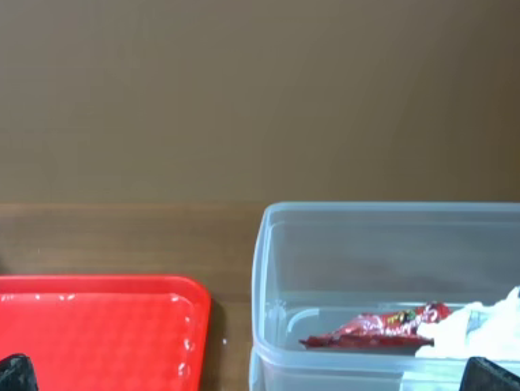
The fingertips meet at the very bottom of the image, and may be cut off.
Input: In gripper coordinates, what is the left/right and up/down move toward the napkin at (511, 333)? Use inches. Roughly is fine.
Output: Shift 8 inches to the right and 6 inches down.
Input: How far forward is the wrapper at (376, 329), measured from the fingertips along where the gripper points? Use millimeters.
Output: About 217 millimeters.
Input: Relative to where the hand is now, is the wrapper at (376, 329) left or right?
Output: Right, I think.
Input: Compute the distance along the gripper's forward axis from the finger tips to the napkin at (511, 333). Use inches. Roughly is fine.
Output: I'd say 8 inches.
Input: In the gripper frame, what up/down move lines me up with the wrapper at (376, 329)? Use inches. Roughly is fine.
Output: Move the gripper 6 inches down.
